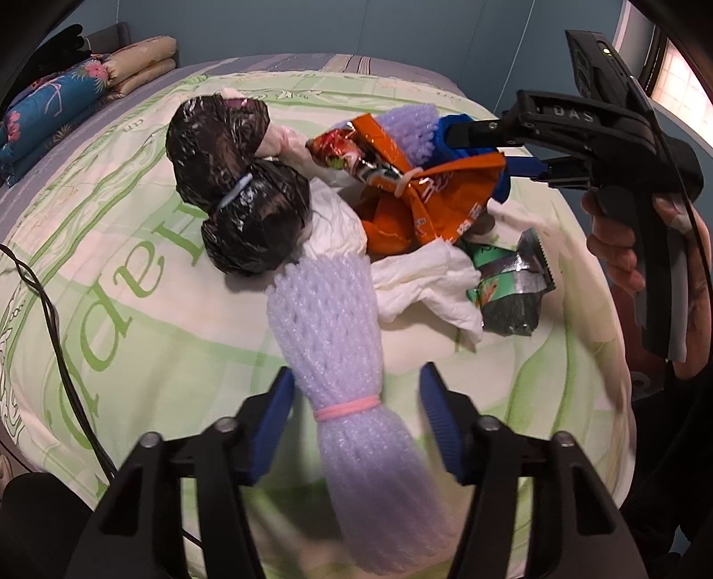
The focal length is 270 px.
How far is the spot at pixel (391, 423) from where the picture was taken?
3.9 inches.
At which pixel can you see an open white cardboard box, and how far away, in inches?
I can't see the open white cardboard box here.
Point to an orange snack wrapper, then give the depth in inches.
(428, 201), 6.2 inches
Please tell me the depth of the spot at pixel (505, 307) as seen from the camera.
The camera is 6.2 inches from the spot at pixel (505, 307).
Locate a green foil packet and estimate the distance from the camera (inches).
(508, 285), 5.9 inches
